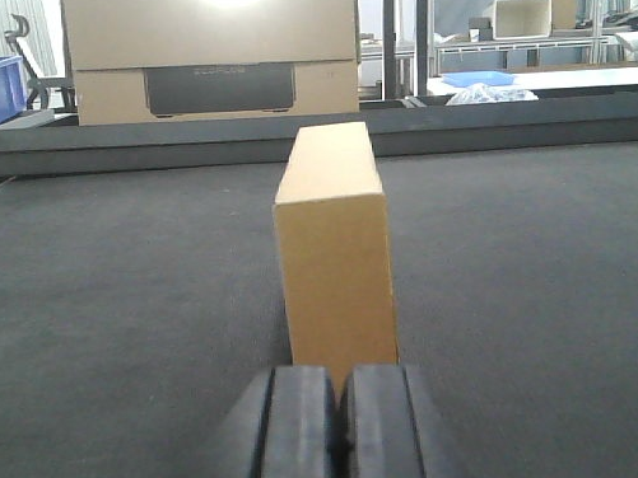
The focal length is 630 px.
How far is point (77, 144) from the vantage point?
1.007 meters

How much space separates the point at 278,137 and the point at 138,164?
0.233 m

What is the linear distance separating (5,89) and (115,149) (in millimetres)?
1012

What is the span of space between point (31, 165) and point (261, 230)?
512mm

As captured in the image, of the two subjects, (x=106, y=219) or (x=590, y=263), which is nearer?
(x=590, y=263)

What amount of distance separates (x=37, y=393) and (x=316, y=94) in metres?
0.724

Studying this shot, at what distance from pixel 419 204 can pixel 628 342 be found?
1.232ft

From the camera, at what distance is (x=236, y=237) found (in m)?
0.694

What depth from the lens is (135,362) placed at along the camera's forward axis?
448 mm

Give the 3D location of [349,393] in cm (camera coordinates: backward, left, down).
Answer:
(-10.1, -0.5, 2.5)

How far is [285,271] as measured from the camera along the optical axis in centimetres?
27.5

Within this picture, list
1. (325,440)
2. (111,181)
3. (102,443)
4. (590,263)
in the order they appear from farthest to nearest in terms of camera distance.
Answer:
(111,181)
(590,263)
(102,443)
(325,440)

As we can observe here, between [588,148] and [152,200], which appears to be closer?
[152,200]

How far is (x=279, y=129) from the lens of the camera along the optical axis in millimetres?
1023

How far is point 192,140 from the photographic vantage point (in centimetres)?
101.9

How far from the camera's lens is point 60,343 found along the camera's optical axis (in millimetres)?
484

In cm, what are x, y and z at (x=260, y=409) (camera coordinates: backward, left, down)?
(-10.0, 0.9, 2.7)

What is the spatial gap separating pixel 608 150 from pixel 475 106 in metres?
0.215

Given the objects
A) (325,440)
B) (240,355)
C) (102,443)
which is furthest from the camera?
(240,355)

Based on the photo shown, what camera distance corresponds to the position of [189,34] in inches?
39.13

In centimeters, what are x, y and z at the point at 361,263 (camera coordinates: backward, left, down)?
(-27.0, -1.8, 1.1)

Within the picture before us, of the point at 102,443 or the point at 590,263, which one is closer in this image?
the point at 102,443

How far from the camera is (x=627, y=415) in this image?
0.353 meters
